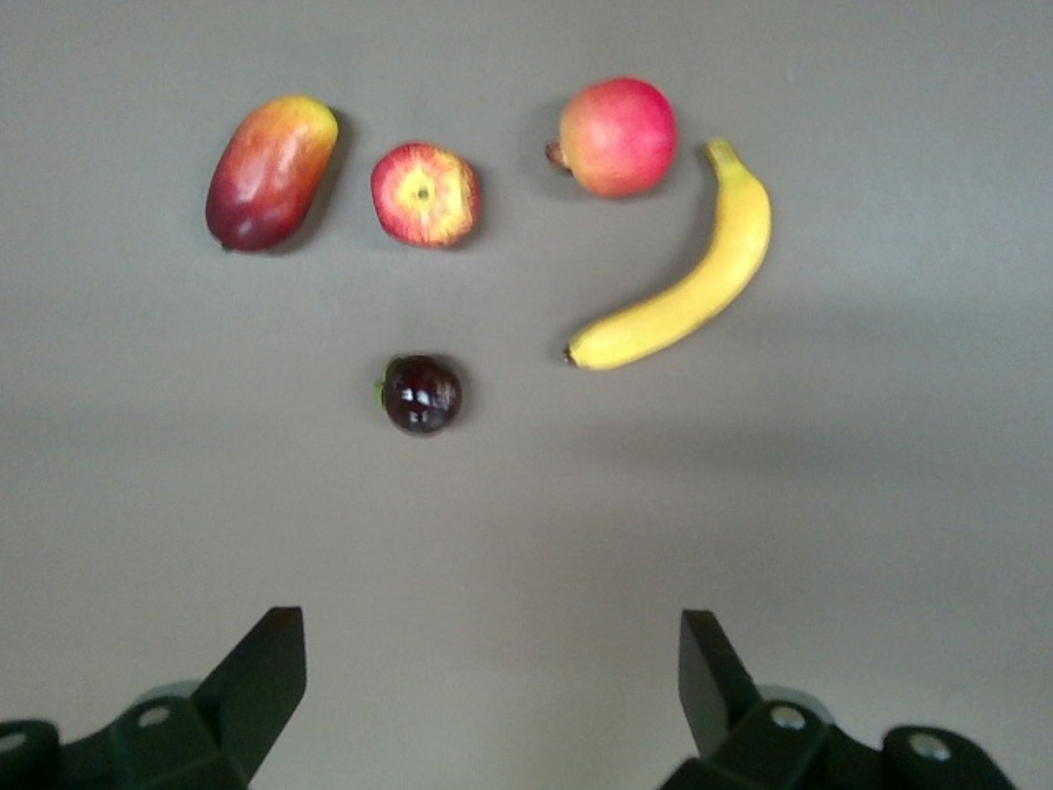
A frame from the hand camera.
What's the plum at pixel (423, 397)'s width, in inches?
2.3
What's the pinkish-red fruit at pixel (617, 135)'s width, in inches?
3.2
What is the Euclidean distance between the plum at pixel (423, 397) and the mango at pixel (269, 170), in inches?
7.3
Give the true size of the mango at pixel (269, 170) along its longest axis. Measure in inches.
4.6
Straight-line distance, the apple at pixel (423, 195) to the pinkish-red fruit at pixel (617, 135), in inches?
5.2
